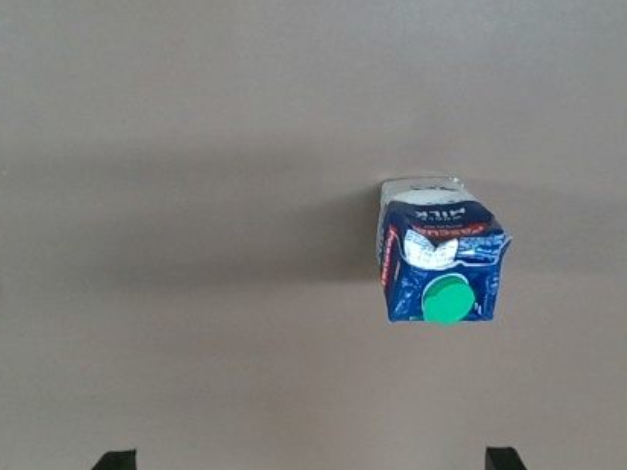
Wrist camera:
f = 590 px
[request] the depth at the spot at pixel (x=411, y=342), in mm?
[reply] 594
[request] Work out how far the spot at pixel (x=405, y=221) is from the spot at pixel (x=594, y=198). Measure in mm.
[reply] 265
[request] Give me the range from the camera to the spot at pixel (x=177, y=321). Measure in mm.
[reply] 604
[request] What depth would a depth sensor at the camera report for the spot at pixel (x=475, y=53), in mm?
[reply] 513
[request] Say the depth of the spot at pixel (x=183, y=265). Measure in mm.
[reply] 587
